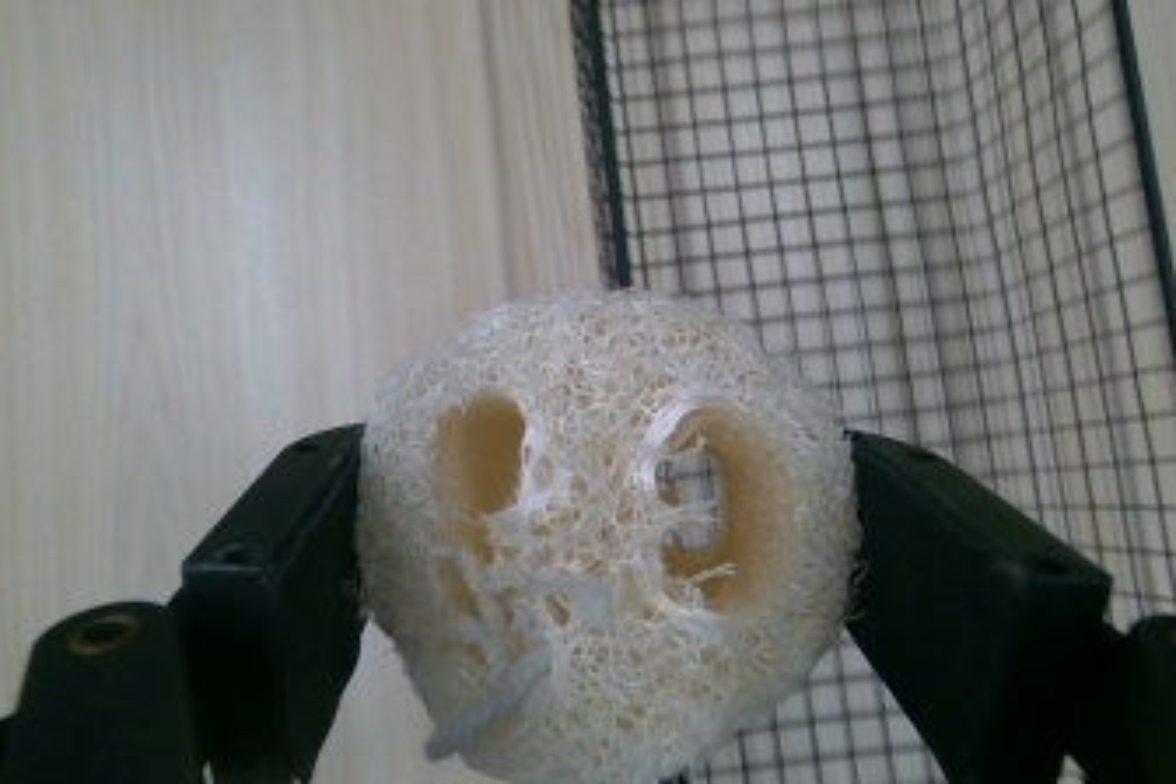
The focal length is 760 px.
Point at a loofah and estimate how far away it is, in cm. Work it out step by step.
Pixel: (607, 603)
Edge pixels: (358, 546), (855, 546)
Span in the image = 855 - 358 = 497 px
True span ≈ 5.8 cm
Distance = focal length * true span / span in the image = 760 * 5.8 / 497 = 8.9 cm
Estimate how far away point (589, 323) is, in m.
0.09
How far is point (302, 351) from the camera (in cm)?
28.2
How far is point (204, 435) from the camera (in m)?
0.28
